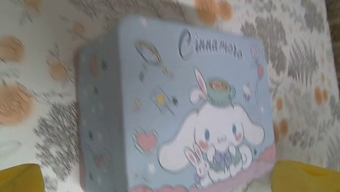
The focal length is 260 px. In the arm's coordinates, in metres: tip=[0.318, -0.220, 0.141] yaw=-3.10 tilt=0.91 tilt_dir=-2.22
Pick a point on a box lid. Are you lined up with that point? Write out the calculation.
Box lid: pixel (176, 119)
Spot straight below the gripper: (49, 153)
Error right in the picture ≈ 0.058 m
Error up in the picture ≈ 0.024 m
Picture right, in the arm's axes = (cos(yaw), sin(yaw)) = (cos(-3.10), sin(-3.10)) = (-0.999, -0.042)
Picture up, in the arm's axes = (-sin(yaw), cos(yaw)) = (0.042, -0.999)
Move = error right × picture right + error up × picture up = 0.058 × (-0.999, -0.042) + 0.024 × (0.042, -0.999) = (-0.057, -0.026) m
Goal = tip + move = (0.318, -0.220) + (-0.057, -0.026) = (0.261, -0.246) m
Distance to move = √((-0.057)² + (-0.026)²) = 0.063 m
Lined up (within 0.02 m)? 0.063 ≥ 0.02, so no
